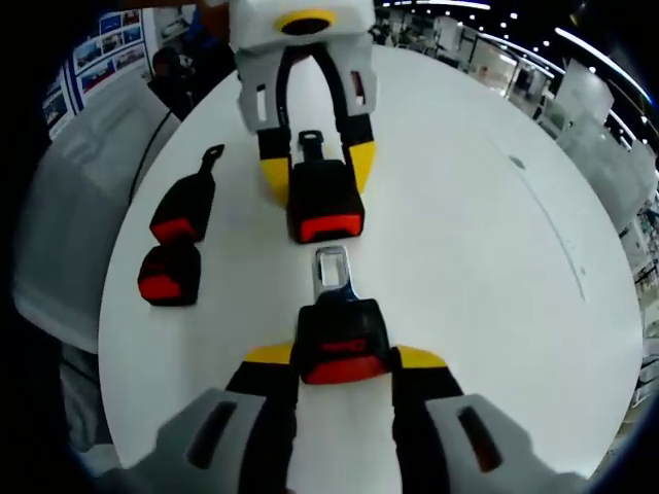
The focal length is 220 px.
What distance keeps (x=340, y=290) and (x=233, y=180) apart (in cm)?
16.2

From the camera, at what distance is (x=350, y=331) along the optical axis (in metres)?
0.110

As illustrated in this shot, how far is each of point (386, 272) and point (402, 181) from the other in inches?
4.03

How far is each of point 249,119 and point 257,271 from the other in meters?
0.109

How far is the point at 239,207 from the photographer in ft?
0.599

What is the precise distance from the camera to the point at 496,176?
0.224m

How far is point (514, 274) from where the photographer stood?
0.153 meters

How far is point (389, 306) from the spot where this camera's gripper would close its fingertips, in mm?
45

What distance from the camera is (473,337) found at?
12.9 cm

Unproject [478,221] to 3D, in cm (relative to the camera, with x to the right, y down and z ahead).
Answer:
(14.1, -3.1, 18.2)

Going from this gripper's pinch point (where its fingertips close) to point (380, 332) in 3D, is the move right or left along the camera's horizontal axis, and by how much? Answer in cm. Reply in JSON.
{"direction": "right", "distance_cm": 2.0}

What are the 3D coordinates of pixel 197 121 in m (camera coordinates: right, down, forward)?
(-0.262, -0.248, 0.294)

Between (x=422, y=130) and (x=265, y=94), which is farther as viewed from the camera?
(x=422, y=130)

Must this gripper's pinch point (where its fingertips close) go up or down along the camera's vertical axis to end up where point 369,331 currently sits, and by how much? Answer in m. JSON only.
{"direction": "up", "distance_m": 0.020}

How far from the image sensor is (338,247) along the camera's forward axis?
0.156 m

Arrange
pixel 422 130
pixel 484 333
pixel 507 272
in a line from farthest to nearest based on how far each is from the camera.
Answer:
pixel 422 130
pixel 507 272
pixel 484 333

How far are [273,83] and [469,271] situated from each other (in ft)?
0.665

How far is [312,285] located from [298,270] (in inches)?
0.63

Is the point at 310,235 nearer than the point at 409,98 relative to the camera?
Yes

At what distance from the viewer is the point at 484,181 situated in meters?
0.215

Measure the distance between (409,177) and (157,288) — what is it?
0.807 ft

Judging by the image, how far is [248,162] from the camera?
217 mm

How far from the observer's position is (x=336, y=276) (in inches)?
5.79

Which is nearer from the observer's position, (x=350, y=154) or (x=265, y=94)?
(x=265, y=94)

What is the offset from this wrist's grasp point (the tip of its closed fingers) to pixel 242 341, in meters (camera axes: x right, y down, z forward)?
(-0.066, -0.003, 0.001)

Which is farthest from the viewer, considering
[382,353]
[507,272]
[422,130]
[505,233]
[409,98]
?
[409,98]

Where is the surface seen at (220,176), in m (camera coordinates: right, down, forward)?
(-0.126, -0.084, 0.206)
